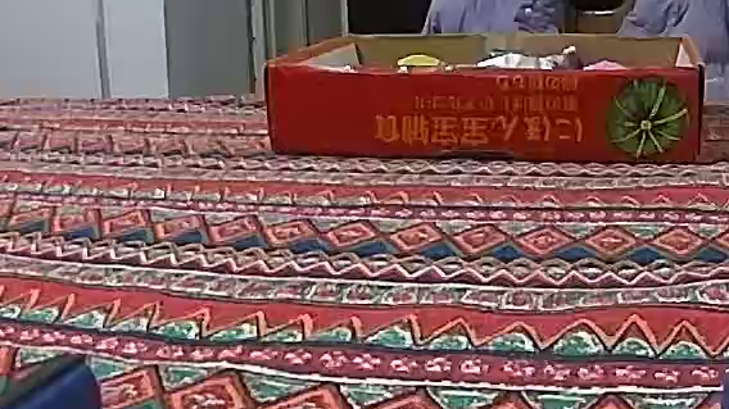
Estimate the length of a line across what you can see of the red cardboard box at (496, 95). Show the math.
Real span ≈ 32.5 cm
Opposite edges: (265, 89), (701, 101)
Apparent span = √((701 − 265)² + (101 − 89)²) = 436 px
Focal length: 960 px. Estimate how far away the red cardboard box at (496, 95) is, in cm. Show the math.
Depth = focal length × real span ÷ apparent span = 960 × 32.5 ÷ 436 = 71.6 cm
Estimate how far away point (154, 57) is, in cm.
315.8
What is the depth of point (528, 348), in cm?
37.2
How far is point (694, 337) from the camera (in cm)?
38.0
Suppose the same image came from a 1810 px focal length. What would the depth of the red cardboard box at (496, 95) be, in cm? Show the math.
Depth = focal length × real span ÷ apparent span = 1810 × 32.5 ÷ 436 = 134.9 cm
